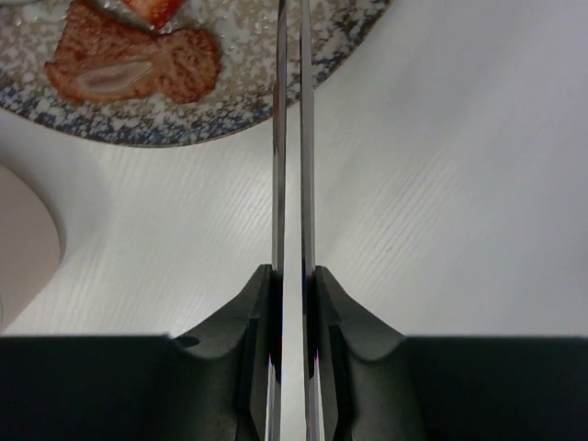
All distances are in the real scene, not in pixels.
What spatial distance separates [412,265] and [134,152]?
7.35 inches

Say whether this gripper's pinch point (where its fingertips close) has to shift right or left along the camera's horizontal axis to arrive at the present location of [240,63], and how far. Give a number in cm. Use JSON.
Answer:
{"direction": "left", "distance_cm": 2.6}

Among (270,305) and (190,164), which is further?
(190,164)

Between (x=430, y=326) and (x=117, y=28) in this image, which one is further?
(x=430, y=326)

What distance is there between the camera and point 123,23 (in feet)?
0.530

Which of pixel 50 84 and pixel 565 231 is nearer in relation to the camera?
pixel 50 84

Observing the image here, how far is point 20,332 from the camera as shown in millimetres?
271

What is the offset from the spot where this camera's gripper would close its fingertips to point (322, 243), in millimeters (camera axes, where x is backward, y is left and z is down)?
(-84, -18, -7)

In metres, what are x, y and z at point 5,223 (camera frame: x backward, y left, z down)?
(-0.187, 0.153, 0.000)

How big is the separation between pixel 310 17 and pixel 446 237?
0.152 meters

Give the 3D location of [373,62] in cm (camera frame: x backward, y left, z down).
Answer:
(-18.1, -3.8, -8.2)

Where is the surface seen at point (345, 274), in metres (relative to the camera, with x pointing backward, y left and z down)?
(-0.244, -0.033, 0.034)

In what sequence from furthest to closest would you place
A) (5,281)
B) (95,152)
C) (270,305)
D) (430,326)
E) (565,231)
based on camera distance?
(430,326) → (565,231) → (95,152) → (5,281) → (270,305)

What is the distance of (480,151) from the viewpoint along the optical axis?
0.668 ft

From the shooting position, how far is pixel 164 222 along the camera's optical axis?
226 mm

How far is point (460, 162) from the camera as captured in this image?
20.7 cm

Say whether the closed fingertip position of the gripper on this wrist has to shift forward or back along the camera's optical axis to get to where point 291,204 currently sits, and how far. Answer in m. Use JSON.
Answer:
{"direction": "forward", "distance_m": 0.068}

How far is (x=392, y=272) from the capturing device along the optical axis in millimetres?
244

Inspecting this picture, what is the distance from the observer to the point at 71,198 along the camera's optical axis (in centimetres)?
21.8

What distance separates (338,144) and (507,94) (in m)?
0.093

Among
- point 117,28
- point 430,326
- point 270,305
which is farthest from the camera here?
point 430,326

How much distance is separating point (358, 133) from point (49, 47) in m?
0.160

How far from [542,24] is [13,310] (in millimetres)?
310

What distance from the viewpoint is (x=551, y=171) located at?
20.9 centimetres

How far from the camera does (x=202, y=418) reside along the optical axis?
50 millimetres

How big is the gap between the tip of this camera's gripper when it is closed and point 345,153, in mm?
86

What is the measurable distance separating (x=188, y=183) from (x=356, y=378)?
18.5 centimetres
